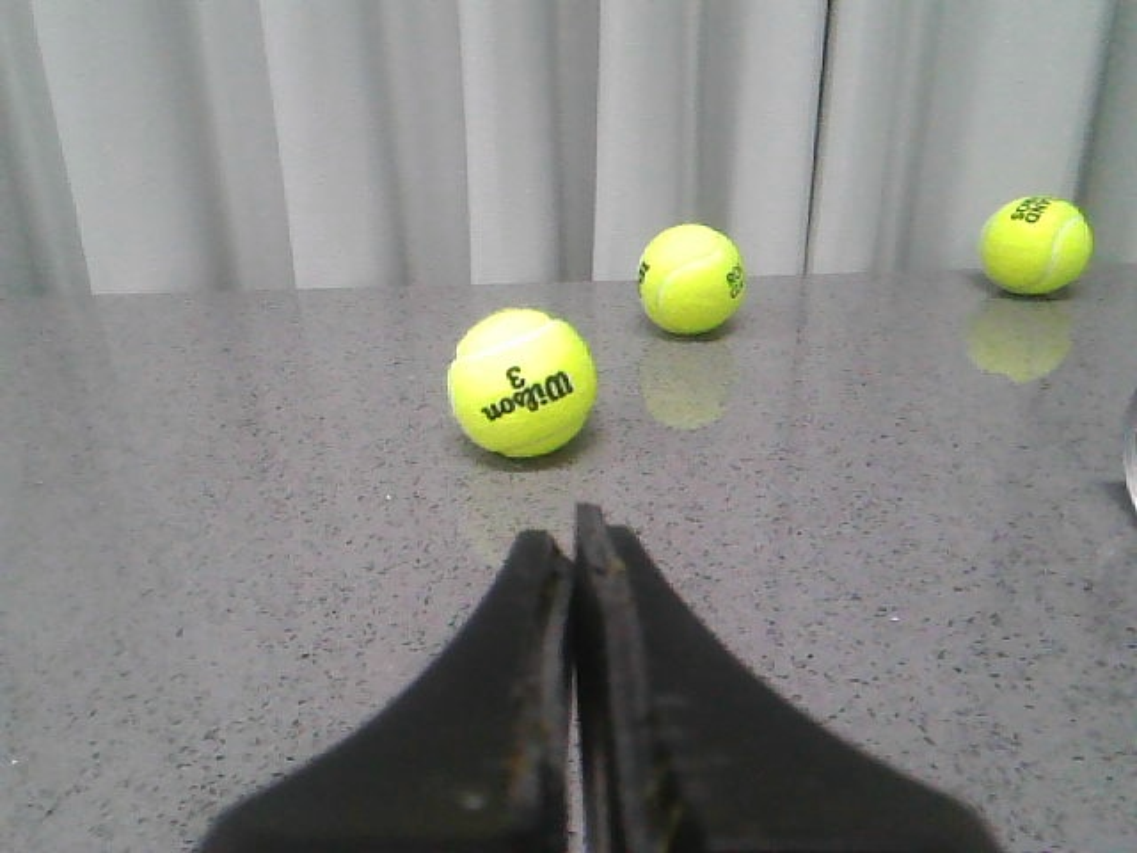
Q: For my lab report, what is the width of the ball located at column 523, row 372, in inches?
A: 2.7 inches
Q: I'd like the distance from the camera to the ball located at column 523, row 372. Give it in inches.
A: 15.4 inches
